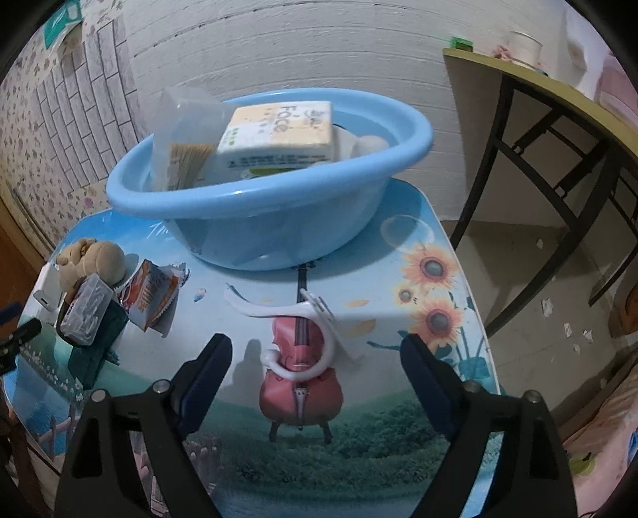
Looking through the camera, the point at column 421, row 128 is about 12.4cm away.
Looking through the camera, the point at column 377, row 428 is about 10.6cm away.
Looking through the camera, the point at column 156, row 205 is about 8.3cm away.
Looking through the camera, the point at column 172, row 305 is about 16.2cm away.
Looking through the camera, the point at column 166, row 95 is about 10.4cm away.
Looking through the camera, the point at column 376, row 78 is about 48.6cm away.
